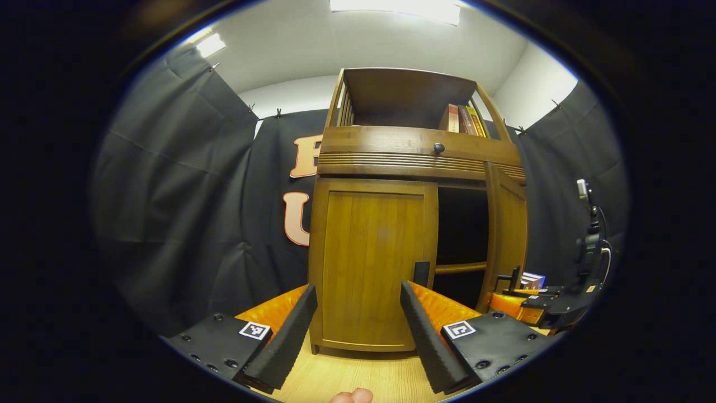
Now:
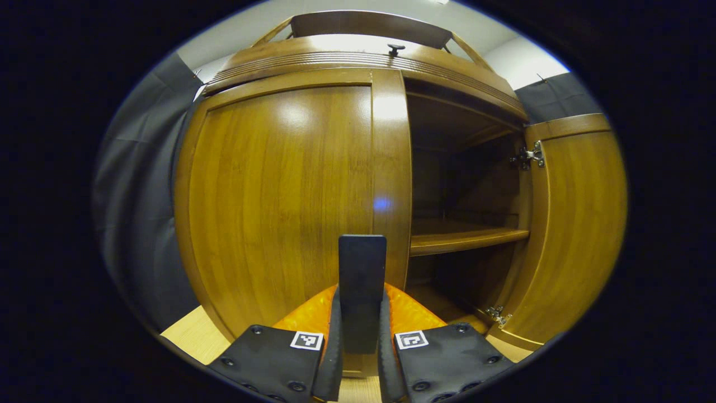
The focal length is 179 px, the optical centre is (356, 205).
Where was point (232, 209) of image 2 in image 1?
[357, 251]
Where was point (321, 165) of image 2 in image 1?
[406, 233]
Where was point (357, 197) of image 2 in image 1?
[421, 248]
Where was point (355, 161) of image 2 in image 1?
[421, 232]
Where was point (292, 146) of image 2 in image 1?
[392, 223]
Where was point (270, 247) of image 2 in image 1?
[377, 270]
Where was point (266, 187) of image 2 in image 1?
[378, 242]
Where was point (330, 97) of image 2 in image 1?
[409, 197]
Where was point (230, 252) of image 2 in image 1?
[351, 273]
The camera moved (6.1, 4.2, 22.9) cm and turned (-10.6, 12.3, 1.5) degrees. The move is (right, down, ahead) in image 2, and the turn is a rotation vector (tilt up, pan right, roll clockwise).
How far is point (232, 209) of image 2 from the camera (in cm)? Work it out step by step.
Same point in image 1: (357, 251)
Lens distortion: too large to triangulate
Estimated depth: about 17.2 cm
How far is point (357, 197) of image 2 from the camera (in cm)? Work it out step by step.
Same point in image 1: (421, 248)
Lens distortion: too large to triangulate
Estimated depth: about 17.5 cm
